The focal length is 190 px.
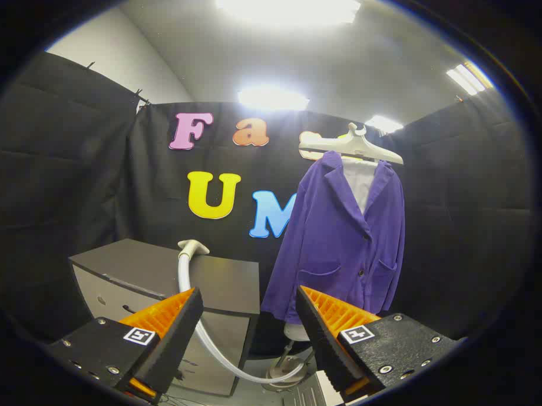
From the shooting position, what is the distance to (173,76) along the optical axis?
167.9cm

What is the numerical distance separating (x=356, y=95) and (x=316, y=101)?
0.67 meters

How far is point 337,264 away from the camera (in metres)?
0.51

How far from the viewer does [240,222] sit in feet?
3.51

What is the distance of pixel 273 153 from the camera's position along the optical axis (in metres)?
1.12

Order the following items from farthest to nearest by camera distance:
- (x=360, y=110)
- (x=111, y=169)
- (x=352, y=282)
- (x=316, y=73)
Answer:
(x=360, y=110)
(x=316, y=73)
(x=111, y=169)
(x=352, y=282)

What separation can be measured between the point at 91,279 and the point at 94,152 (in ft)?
2.74

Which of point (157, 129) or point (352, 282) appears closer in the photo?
point (352, 282)

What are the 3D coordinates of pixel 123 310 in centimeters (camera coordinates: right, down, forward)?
(-34.6, 29.9, 28.9)

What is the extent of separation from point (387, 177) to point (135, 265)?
2.608 ft

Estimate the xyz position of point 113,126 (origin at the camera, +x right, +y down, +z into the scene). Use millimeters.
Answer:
(-920, -551, 785)

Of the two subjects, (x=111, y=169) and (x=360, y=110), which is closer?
(x=111, y=169)

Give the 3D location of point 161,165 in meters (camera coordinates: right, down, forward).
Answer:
(-0.629, -0.259, 0.978)

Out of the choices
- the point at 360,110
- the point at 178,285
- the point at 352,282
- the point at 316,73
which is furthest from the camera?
the point at 360,110

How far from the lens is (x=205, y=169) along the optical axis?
106.3cm

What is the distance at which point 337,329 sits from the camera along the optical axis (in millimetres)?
83

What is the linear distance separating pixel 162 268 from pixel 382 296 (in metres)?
0.69

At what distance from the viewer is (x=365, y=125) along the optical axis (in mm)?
1224

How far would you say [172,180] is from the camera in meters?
0.99

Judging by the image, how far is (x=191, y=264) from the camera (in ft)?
1.66

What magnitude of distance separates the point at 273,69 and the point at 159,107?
1681mm

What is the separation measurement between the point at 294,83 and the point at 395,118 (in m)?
1.93

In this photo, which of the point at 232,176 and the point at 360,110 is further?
the point at 360,110
